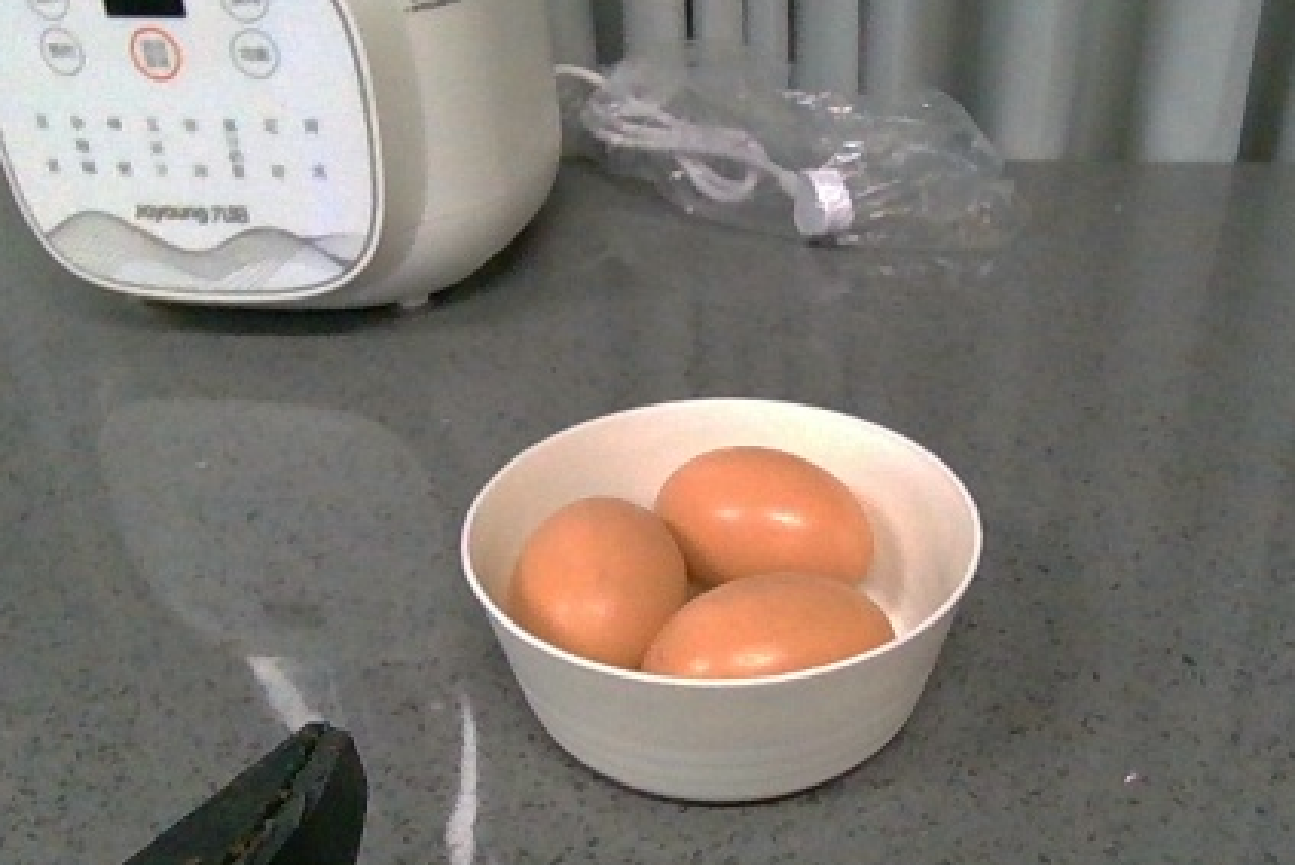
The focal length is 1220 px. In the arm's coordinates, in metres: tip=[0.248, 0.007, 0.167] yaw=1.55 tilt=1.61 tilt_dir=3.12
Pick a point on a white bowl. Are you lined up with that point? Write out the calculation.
White bowl: at (722, 738)
Going straight down, the gripper lands: below the image
Gap right in the image ≈ -0.014 m
Gap up in the image ≈ 0.112 m
Image right, in the arm's axes = (cos(yaw), sin(yaw)) = (cos(1.55), sin(1.55)) = (0.021, 1.000)
Image up, in the arm's axes = (-sin(yaw), cos(yaw)) = (-1.000, 0.021)
Move = gap right * image right + gap up * image up = -0.014 * (0.021, 1.000) + 0.112 * (-1.000, 0.021) = (-0.112, -0.012) m
Goal = tip + move = (0.248, 0.007) + (-0.112, -0.012) = (0.136, -0.005) m
Distance to move = sqrt((-0.112)^2 + (-0.012)^2) = 0.113 m
Lined up (within 0.02 m)? 0.113 >= 0.02, so no
